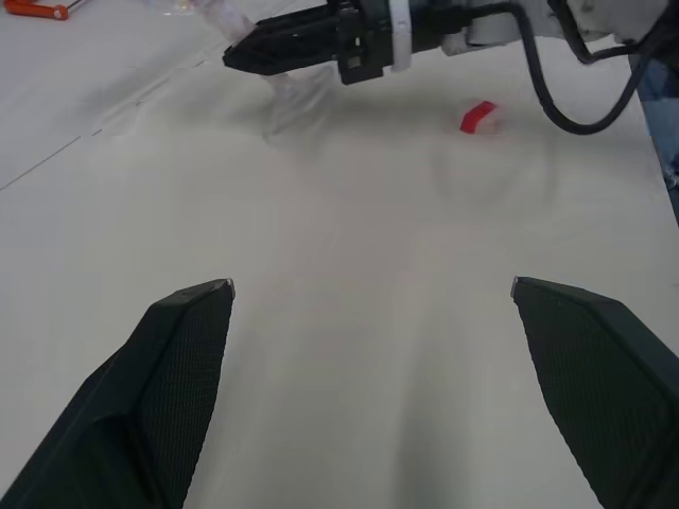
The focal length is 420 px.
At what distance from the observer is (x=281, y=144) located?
289 millimetres

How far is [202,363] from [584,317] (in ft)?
0.236

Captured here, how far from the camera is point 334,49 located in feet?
0.841

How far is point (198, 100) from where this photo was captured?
0.332 meters

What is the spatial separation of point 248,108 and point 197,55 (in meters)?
0.122

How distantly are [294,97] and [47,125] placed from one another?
0.601ft

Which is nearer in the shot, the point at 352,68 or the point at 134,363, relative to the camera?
the point at 134,363

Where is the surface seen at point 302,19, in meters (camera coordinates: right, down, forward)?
(-0.024, -0.145, 0.255)

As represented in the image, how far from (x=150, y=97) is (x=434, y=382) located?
311mm

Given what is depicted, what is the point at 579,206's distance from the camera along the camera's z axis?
254mm

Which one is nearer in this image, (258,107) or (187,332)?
(187,332)

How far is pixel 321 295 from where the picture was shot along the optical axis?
20.1 centimetres

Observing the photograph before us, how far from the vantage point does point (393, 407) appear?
16.4cm

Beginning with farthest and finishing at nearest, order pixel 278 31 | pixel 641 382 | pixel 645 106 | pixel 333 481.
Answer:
pixel 645 106, pixel 278 31, pixel 333 481, pixel 641 382

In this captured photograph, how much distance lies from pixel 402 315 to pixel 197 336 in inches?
5.06

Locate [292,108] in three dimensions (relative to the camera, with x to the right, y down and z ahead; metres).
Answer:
(-0.039, -0.114, 0.324)

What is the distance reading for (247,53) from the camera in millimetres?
268

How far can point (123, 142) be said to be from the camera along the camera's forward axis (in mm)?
288

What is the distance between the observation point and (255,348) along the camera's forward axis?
0.590ft

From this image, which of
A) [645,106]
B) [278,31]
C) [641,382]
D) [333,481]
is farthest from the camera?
[645,106]

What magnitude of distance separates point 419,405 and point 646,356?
112 mm

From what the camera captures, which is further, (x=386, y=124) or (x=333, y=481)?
(x=386, y=124)

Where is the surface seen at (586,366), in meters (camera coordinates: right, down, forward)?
(0.044, 0.020, 0.075)
